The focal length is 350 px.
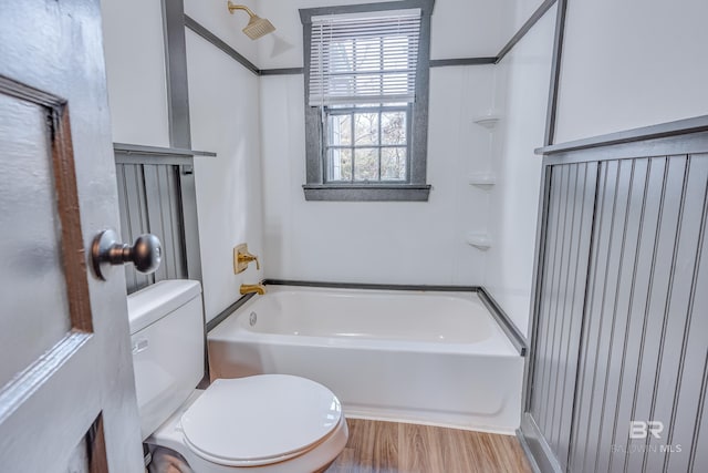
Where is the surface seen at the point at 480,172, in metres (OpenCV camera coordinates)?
(0.78, -0.40, 2.16)

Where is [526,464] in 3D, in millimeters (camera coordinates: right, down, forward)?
(718, 952, 1465)

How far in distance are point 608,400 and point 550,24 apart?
1.33m

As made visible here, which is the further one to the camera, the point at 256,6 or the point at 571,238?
the point at 256,6

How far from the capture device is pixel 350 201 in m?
2.31

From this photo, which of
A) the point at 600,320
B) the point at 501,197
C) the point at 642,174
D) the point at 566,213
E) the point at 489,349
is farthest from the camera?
the point at 501,197

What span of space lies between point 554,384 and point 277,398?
1.02 meters

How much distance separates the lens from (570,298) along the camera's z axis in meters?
1.20

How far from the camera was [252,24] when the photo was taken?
71.4 inches

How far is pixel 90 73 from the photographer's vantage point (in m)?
0.43

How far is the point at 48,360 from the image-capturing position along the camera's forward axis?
350 mm

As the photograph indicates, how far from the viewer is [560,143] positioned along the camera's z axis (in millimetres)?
1248

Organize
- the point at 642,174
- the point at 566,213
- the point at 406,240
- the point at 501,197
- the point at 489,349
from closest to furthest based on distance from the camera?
the point at 642,174, the point at 566,213, the point at 489,349, the point at 501,197, the point at 406,240

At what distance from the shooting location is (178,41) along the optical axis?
56.1 inches

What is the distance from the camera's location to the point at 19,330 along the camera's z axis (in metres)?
0.32

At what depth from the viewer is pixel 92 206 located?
1.39 feet

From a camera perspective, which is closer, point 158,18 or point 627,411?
point 627,411

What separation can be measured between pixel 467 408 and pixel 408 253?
3.23 ft

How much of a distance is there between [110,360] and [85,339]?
7 centimetres

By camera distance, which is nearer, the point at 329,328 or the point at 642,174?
the point at 642,174

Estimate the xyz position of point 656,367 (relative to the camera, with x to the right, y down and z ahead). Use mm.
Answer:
(689, 297, 799)

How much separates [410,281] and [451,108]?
1128 millimetres

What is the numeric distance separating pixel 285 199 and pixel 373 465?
1.60 meters
